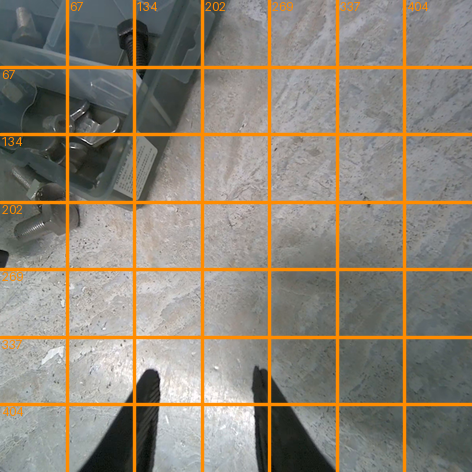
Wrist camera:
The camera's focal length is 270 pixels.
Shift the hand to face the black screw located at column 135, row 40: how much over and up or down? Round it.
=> Move 5 cm to the left and 12 cm up to align with the black screw located at column 135, row 40.
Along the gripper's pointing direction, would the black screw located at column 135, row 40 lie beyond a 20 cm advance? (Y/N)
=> N
